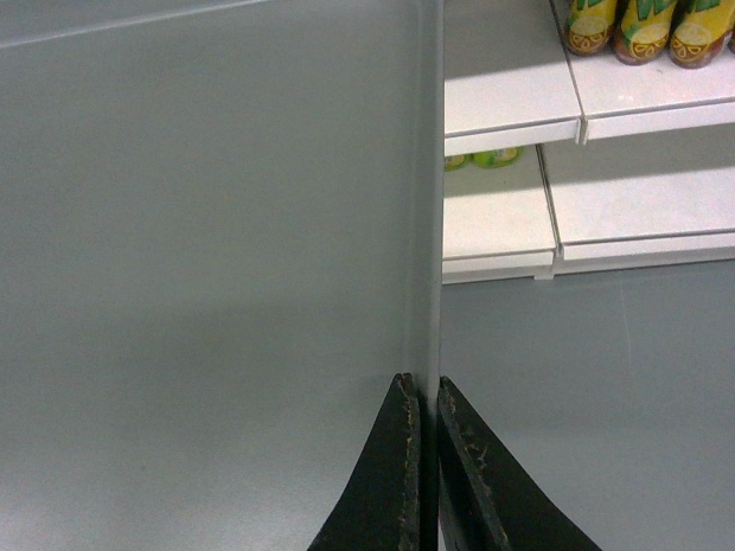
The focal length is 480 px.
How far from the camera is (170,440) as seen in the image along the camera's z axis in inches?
4.41

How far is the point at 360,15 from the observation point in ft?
0.541

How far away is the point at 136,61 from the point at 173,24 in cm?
2.1

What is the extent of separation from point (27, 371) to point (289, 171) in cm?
9.1

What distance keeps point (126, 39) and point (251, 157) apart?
9.1 cm

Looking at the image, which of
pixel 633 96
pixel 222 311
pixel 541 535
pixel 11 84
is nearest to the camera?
pixel 541 535

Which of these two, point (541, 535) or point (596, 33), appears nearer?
point (541, 535)

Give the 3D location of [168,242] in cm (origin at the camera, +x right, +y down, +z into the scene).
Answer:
(-5.7, -1.0, 13.8)

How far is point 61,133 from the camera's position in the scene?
0.170 metres

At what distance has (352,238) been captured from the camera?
0.415ft

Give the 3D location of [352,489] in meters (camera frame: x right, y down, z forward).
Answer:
(-0.002, 0.031, 0.067)

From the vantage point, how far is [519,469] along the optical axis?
7.1 cm

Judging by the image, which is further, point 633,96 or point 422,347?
point 633,96

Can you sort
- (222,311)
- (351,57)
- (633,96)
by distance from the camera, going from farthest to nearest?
(633,96), (351,57), (222,311)

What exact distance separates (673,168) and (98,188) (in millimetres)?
1015

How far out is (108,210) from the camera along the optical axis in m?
0.148

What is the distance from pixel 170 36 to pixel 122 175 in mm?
65

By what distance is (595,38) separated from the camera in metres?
0.693

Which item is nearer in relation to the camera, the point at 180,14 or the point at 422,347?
the point at 422,347

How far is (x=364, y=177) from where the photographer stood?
0.135 m

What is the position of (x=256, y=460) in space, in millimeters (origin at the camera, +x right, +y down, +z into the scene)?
(-25, 42, 106)

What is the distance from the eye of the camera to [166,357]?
0.401 ft

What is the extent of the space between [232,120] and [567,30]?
0.737m
